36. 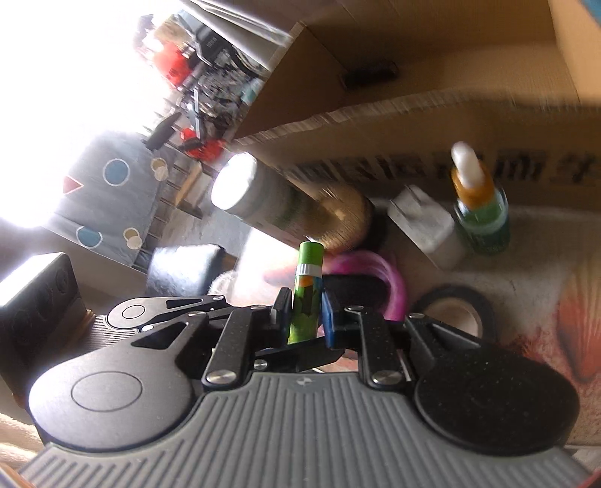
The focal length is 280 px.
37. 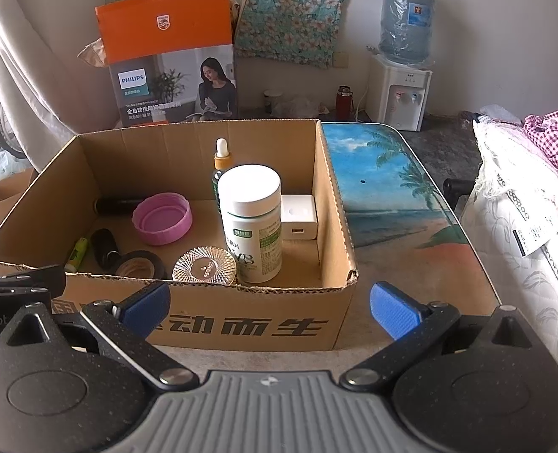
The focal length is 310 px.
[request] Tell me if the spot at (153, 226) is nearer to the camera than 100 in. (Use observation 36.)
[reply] Yes
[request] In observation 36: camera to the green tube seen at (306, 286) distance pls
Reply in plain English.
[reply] I'd estimate 5.4 in.
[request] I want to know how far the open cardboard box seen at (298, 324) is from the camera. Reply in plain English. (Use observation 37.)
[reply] Depth: 8.8 in.
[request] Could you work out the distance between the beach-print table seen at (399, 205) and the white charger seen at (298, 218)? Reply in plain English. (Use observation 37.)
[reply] About 6.2 in, straight-line.
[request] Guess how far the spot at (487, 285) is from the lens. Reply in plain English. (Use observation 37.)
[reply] The spot at (487, 285) sits about 12.3 in away.
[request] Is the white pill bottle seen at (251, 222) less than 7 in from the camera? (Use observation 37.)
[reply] No
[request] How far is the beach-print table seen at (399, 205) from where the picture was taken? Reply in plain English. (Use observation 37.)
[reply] It's about 16.3 in away.
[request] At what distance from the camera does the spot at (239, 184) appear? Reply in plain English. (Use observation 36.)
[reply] Somewhere near 8.8 in.
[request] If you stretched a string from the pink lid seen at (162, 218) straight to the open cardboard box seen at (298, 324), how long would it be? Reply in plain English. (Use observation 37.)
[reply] It comes to 9.6 in.
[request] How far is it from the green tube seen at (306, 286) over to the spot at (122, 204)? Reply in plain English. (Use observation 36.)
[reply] That's roughly 91.7 in.
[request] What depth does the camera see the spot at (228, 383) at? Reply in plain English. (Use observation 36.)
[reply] About 2.2 in.
